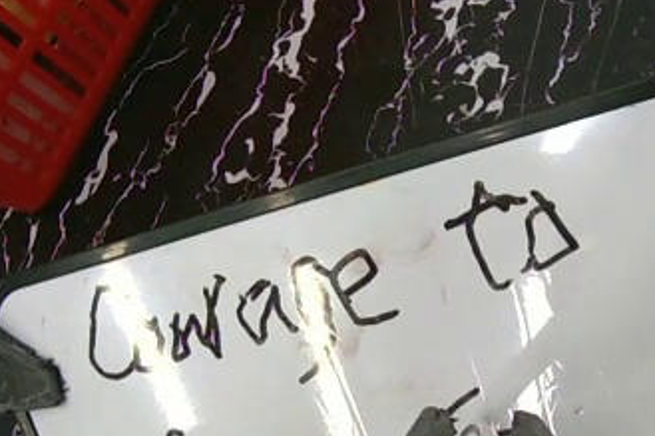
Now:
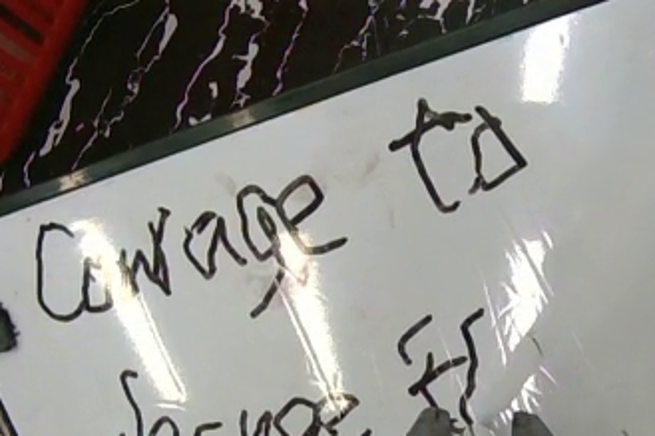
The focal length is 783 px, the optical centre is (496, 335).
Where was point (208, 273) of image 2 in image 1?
[259, 339]
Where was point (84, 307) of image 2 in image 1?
[134, 367]
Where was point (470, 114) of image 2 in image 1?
[525, 197]
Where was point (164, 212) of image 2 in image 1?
[219, 278]
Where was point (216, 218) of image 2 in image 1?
[270, 286]
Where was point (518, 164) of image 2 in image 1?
[570, 246]
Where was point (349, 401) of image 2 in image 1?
out of view
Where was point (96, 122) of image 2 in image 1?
[132, 173]
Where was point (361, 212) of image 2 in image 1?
[414, 286]
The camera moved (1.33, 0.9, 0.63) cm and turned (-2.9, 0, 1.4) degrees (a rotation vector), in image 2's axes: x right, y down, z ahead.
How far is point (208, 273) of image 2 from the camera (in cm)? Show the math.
Match in image 1: (259, 339)
Lens distortion: small
Corrected for the turn = (259, 339) rotated by (2.9, 0, -1.4) degrees = (258, 305)
Parallax in x = 258 - 208 = 50 px
Pixels from centre = 258 - 496 = -238 px
Depth = (focal length * move right - pixels from centre * move ahead) / parallax = (783 * 1.33 - (-238) * 0.63) / 50 = (1041.39 - (-149.94)) / 50 = 1191.33 / 50 = 23.8 cm
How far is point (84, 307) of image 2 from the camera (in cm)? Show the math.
Match in image 1: (134, 367)
Lens distortion: small
Corrected for the turn = (134, 367) rotated by (2.9, 0, -1.4) degrees = (135, 336)
Parallax in x = 135 - 84 = 51 px
Pixels from centre = 135 - 496 = -361 px
Depth = (focal length * move right - pixels from centre * move ahead) / parallax = (783 * 1.33 - (-361) * 0.63) / 51 = (1041.39 - (-227.43)) / 51 = 1268.82 / 51 = 24.9 cm
